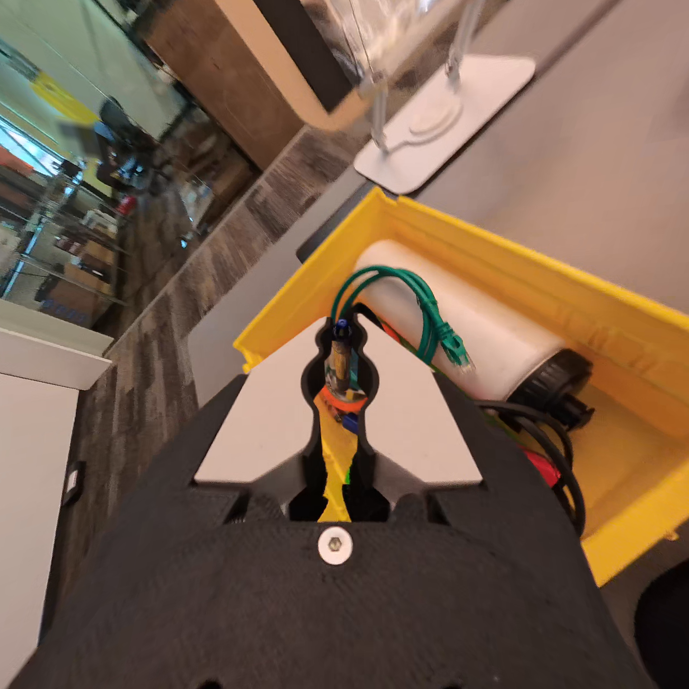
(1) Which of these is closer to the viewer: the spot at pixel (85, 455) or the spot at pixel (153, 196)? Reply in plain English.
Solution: The spot at pixel (85, 455) is nearer.
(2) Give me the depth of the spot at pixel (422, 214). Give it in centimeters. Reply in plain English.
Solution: Estimated at 24 cm.
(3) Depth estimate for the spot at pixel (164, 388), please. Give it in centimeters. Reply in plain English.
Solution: 200 cm from the camera.
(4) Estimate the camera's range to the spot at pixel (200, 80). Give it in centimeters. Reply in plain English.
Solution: I'd say 192 cm.
